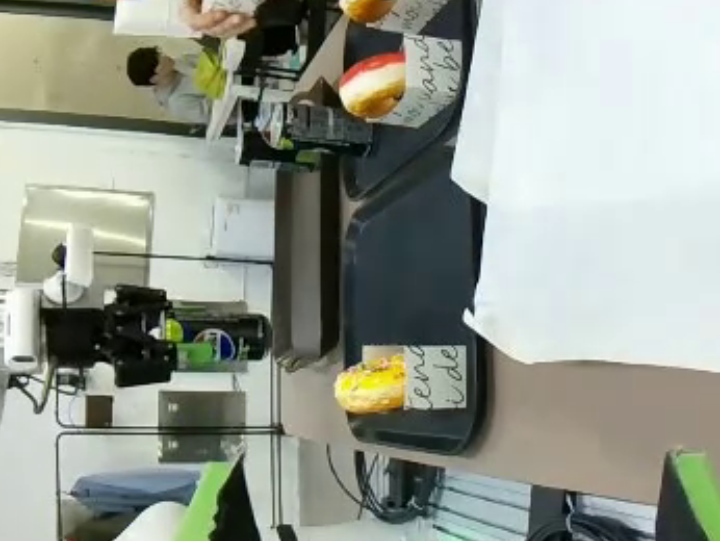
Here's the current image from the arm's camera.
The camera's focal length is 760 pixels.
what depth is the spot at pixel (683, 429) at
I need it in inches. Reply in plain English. 14.3 in.
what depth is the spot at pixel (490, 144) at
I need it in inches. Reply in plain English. 19.5 in.
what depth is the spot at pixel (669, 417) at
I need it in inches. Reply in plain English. 14.7 in.
